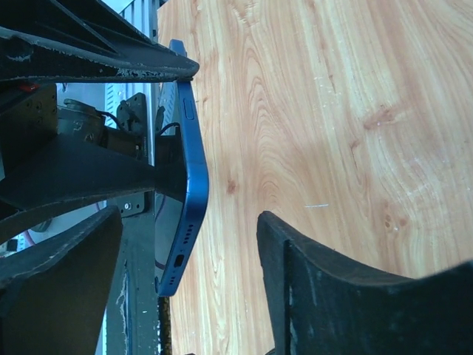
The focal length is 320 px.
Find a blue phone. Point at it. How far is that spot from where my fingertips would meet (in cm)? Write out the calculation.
Where the fingertips would meet: pixel (188, 214), depth ≈ 14.9 cm
Blue phone: pixel (181, 203), depth ≈ 10.6 cm
Forward = object depth - fingertip depth = 10.6 - 14.9 = -4.3 cm
Right of the fingertips ≈ -0.1 cm
Down from the fingertips ≈ -0.9 cm
Total distance = √(forward² + right² + down²) = √((-4.3)² + (-0.1)² + (-0.9)²) = 4.4 cm
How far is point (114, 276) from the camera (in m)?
0.488
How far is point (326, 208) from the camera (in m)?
0.298
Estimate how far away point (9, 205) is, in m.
0.161
